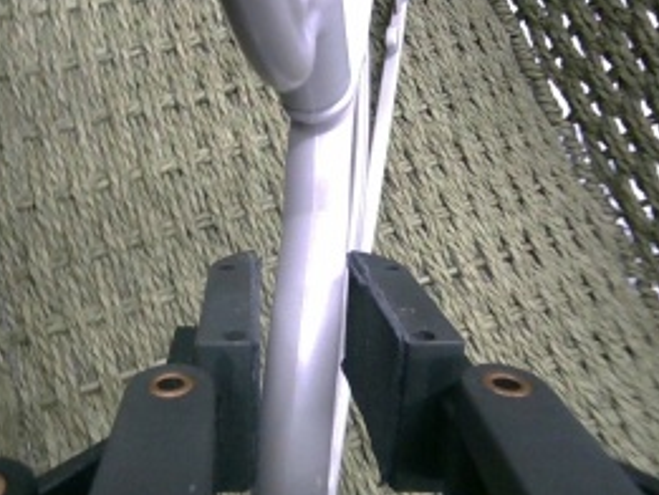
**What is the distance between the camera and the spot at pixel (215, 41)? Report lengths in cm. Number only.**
22.7

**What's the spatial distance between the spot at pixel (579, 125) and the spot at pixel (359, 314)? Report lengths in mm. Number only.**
201

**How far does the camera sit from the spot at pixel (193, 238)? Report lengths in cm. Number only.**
19.8

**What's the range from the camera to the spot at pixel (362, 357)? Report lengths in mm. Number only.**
91

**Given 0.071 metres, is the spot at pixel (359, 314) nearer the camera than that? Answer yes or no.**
No

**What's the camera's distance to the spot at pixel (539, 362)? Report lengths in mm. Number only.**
220

